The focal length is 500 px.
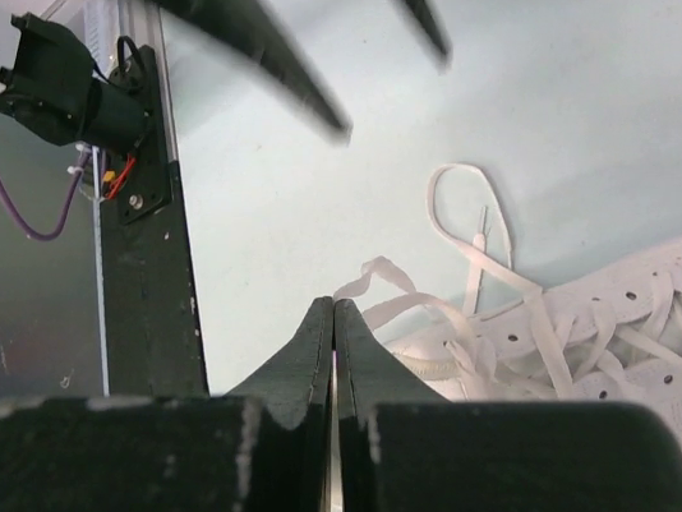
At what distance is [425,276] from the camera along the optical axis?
0.332 m

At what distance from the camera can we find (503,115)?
1.066ft

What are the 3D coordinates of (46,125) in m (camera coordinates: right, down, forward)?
(-0.256, -0.113, 0.428)

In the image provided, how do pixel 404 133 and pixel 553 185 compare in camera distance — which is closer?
pixel 553 185

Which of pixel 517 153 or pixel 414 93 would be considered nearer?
pixel 517 153

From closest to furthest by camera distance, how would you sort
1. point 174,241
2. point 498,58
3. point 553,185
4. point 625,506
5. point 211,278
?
point 625,506
point 553,185
point 498,58
point 211,278
point 174,241

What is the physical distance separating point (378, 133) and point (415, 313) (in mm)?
138

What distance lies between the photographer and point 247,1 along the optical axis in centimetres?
17.0

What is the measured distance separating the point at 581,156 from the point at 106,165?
0.467 m

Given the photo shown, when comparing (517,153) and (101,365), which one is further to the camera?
(101,365)

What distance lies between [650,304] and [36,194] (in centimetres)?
66.2

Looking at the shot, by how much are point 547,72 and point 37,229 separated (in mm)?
580

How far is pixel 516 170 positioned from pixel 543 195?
24 millimetres

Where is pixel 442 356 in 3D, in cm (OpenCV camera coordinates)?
(4.0, 4.0, 20.0)

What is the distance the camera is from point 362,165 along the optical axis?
0.375 metres

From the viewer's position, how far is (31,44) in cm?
39.8

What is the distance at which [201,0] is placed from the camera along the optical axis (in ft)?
0.468

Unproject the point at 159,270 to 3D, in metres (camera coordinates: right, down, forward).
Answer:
(-0.171, 0.013, 0.468)

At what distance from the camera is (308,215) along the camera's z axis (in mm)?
393

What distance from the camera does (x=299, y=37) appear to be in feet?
1.431

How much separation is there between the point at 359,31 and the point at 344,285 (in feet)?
0.682

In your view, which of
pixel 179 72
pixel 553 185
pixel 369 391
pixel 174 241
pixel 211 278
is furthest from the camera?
pixel 179 72

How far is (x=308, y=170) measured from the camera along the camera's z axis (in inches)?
15.82
